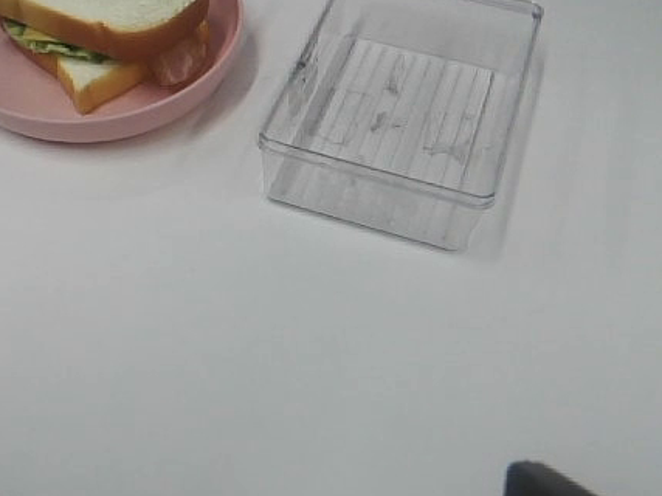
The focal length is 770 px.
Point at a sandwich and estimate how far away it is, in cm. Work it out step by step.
Position in the image: (107, 36)
Opposite edges: (19, 47), (206, 47)
Size in the image = 206 - 19 = 187 px
Actual size ≈ 12.1 cm
Distance from the camera = focal length · actual size / size in the image = 770 · 12.1 / 187 = 49.8 cm
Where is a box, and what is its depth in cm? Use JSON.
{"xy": [386, 129], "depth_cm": 50.2}
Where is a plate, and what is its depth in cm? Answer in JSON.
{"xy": [5, 89], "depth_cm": 51.1}
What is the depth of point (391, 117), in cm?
50.9
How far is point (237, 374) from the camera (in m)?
0.397
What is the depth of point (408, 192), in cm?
41.9
